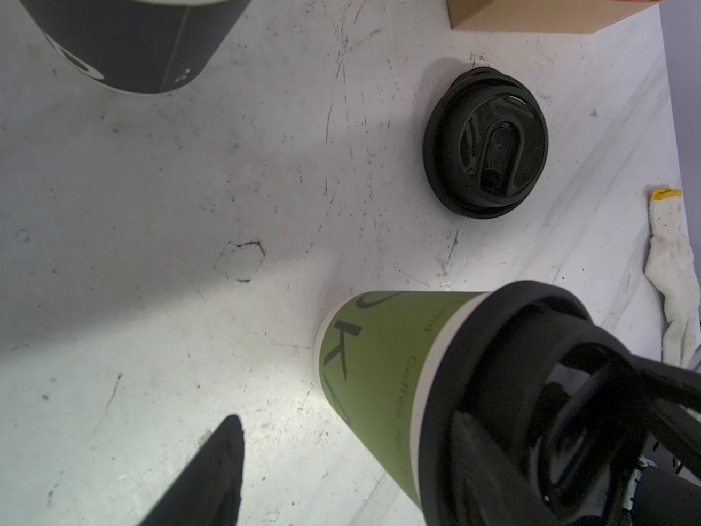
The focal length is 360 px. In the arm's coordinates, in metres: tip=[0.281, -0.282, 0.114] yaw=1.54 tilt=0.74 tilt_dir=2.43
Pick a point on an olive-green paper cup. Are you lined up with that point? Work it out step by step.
Olive-green paper cup: at (373, 378)
Where the gripper would land if lowered straight down: (253, 354)
Gap right in the picture ≈ 0.027 m
Gap up in the picture ≈ 0.003 m
Picture right, in the arm's axes = (cos(yaw), sin(yaw)) = (cos(1.54), sin(1.54)) = (0.031, 1.000)
Picture up, in the arm's axes = (-sin(yaw), cos(yaw)) = (-1.000, 0.031)
Move = gap right × picture right + gap up × picture up = 0.027 × (0.031, 1.000) + 0.003 × (-1.000, 0.031) = (-0.002, 0.027) m
New position = tip + move = (0.281, -0.282) + (-0.002, 0.027) = (0.279, -0.255) m
Distance to move = √((-0.002)² + 0.027²) = 0.027 m
Lined up (within 0.02 m)? 0.027 ≥ 0.02, so no
